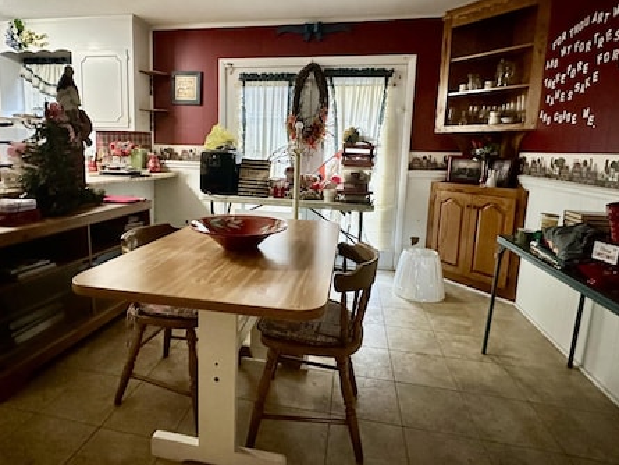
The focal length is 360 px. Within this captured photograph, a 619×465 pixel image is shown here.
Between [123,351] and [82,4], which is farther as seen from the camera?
[82,4]

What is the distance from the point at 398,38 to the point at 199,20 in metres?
2.03

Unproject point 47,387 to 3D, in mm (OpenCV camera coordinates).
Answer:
(-1285, 750, 1722)

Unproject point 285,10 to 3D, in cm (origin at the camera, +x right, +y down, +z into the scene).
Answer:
(-24, -212, 320)

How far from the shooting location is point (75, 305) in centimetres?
220

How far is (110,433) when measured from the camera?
1.50 metres

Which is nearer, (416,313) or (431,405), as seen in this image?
(431,405)

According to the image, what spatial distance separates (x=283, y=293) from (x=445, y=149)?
3.06 m

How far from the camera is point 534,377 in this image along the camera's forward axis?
7.07ft

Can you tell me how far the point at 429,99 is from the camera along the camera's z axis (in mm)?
3504

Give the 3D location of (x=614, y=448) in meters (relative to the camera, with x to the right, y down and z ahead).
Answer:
(1.24, 0.87, 1.69)

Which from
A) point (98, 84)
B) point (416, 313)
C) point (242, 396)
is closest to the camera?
point (242, 396)

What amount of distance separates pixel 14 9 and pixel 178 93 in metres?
1.71

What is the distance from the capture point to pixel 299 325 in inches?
58.8

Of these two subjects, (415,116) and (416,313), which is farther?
(415,116)

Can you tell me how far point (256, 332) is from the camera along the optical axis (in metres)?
2.08

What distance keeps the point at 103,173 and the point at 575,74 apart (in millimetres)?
3825

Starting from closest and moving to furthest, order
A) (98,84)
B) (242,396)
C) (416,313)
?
(242,396), (416,313), (98,84)

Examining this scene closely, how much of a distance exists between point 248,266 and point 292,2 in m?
2.78

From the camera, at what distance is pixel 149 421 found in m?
1.59

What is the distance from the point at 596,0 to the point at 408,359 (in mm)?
2384

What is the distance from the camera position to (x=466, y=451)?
1.60 meters

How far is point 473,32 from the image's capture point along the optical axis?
3246 mm
